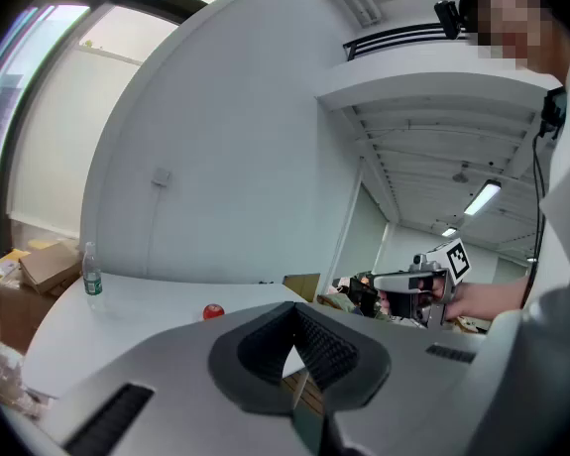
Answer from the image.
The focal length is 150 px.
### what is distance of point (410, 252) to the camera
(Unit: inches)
158.2 in

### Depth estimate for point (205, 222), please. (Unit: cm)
76.9 cm

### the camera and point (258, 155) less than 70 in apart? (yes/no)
Yes

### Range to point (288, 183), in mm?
1108 mm

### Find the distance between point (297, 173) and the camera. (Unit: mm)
1148 mm

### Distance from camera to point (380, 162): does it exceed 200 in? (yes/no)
No

